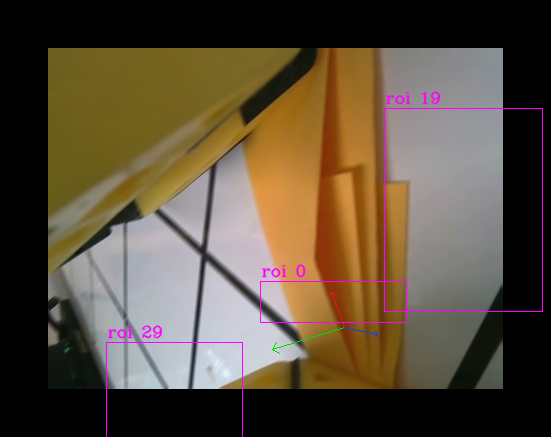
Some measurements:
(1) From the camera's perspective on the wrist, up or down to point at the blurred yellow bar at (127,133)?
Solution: up
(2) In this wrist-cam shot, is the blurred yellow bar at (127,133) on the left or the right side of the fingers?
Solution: left
